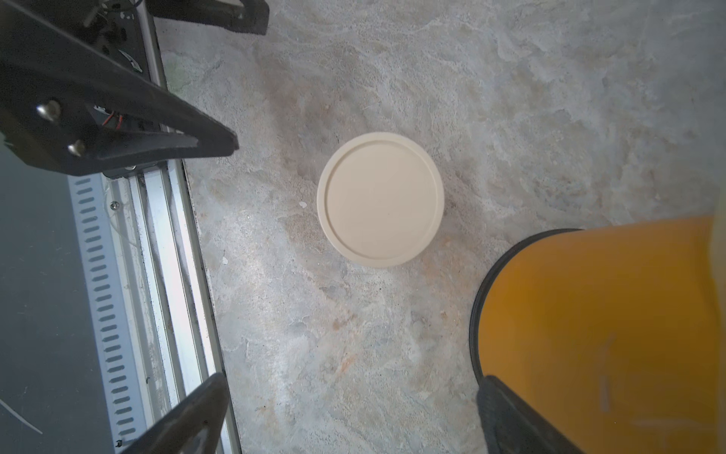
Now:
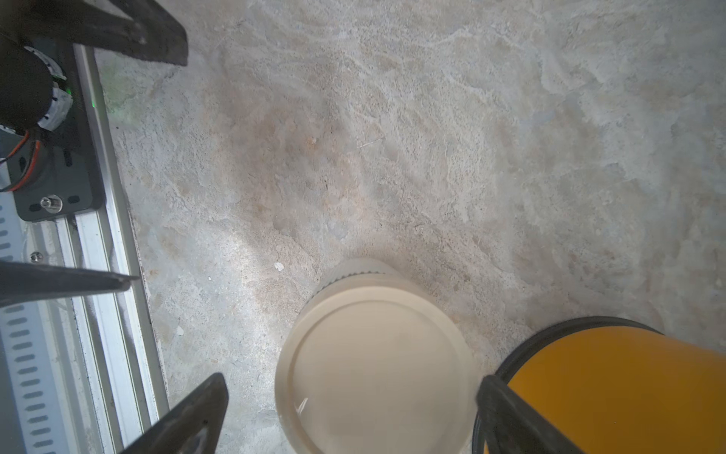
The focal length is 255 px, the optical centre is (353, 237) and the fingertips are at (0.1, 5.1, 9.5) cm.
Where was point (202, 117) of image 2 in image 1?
[241, 95]
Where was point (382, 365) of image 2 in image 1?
[385, 187]
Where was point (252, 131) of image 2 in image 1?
[279, 103]
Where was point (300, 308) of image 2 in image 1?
[319, 228]
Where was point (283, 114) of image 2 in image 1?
[302, 89]
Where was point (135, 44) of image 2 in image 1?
[235, 19]
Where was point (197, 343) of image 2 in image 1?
[239, 269]
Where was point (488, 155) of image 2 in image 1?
[462, 109]
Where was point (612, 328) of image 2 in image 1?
[571, 231]
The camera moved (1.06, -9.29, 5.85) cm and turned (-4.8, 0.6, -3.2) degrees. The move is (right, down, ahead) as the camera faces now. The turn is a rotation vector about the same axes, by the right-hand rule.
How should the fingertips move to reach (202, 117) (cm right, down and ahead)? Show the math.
Same point in image 1: (241, 95)
Lens distortion: small, but non-square pixels can throw off triangulation
Depth ~ 24.5 cm
Right of the camera ~ -14.5 cm
Down from the camera ~ -10.9 cm
Offset = (right, down, depth) - fingertips = (-14.5, -10.9, 24.5) - (0.1, 5.1, 9.5) = (-14.6, -16.0, 15.0) cm
Would the fingertips close on that exact spot? no
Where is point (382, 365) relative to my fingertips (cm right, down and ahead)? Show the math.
Same point in image 1: (385, 187)
Lens distortion: small
Corrected for the turn = (385, 187) rotated by (4.8, -0.6, 3.2) degrees = (386, 166)
Parallax in y = 166 - 365 = -199 px
Pixels from centre = 166 - 237 = -71 px
Depth = (focal length * move down - pixels from centre * move ahead) / parallax = (255 * (-9.29) - (-71) * 5.85) / (-199) = (-2368.95 - (-415.35)) / (-199) = -1953.6 / (-199) = 9.8 cm
Right of the camera ~ 1.1 cm
Down from the camera ~ 4.6 cm
Offset = (right, down, depth) - fingertips = (1.1, 4.6, 9.8) - (0.1, 5.1, 9.5) = (1.0, -0.5, 0.3) cm
Would the fingertips close on that exact spot? maybe
